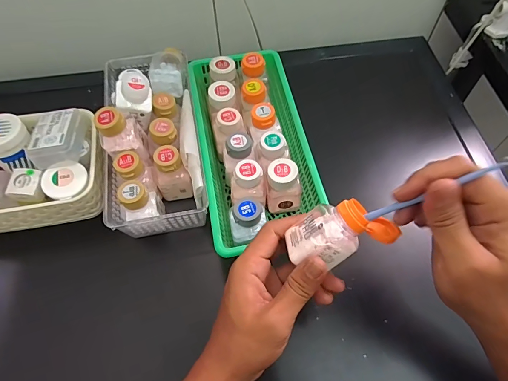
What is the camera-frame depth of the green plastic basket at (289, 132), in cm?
43.3
